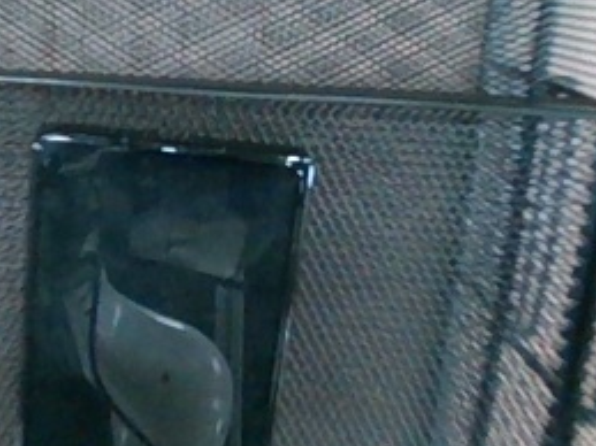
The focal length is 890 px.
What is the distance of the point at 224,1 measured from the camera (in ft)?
1.116

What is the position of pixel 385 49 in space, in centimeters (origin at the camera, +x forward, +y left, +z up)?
(35.2, -3.3, 6.8)

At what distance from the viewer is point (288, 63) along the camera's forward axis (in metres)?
0.349

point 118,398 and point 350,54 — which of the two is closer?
point 118,398

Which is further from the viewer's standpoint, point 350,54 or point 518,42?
point 350,54

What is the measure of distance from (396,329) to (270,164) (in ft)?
0.572

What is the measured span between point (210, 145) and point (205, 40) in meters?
0.132

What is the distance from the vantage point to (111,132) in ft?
0.723

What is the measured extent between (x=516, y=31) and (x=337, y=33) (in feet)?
0.217

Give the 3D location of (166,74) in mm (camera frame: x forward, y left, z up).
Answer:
(345, 52, 58)

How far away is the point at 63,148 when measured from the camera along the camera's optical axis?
0.717ft

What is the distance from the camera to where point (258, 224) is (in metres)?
0.228

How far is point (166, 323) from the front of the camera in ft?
0.764

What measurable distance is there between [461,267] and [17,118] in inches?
7.37

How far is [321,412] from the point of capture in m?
0.388

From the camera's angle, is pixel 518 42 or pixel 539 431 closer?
pixel 539 431

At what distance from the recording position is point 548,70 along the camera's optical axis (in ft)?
0.967
